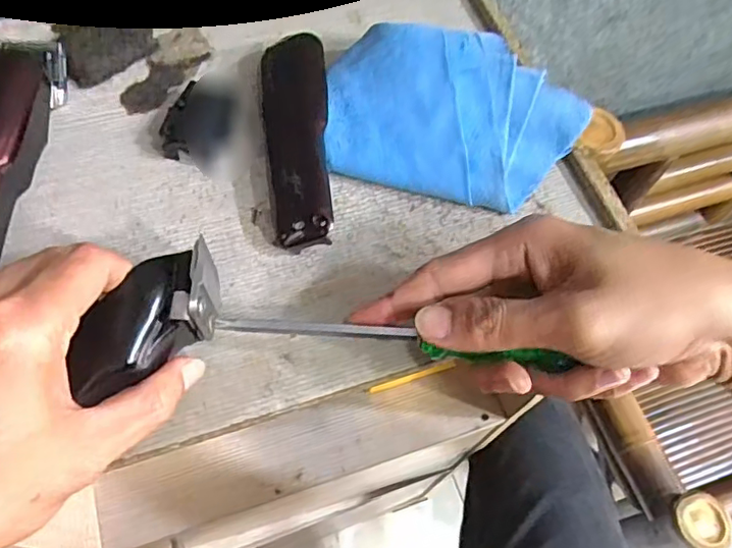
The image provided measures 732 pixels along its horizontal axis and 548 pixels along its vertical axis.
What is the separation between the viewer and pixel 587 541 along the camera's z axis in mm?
589

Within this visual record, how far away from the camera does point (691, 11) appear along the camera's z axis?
0.66 m

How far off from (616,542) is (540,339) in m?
0.48

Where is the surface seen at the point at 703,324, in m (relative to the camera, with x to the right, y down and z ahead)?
(0.131, 0.020, 0.236)

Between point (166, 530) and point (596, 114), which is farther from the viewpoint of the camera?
point (596, 114)

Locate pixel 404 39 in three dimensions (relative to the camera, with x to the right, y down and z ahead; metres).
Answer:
(0.022, -0.135, 0.351)

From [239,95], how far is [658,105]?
62.8cm

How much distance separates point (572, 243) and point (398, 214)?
4.78 inches

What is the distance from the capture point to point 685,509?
707 millimetres

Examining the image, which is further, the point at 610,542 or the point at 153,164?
the point at 610,542

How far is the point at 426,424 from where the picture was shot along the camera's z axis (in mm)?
576

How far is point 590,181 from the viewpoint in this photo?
0.36 m

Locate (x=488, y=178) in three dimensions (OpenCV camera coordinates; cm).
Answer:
(6.9, -5.4, 34.3)

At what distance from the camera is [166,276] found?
27.2cm

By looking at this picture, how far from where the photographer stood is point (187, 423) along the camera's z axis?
0.29m

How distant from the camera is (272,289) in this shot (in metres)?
0.33

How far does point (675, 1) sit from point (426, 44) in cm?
44.1

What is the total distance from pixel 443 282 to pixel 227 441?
13.58 inches

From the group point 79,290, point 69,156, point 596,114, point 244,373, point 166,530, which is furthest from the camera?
point 596,114

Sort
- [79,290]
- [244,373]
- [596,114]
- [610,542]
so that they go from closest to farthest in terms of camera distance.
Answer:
[79,290] < [244,373] < [610,542] < [596,114]

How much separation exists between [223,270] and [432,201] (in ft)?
0.41

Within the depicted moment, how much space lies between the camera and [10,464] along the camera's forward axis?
8.13 inches
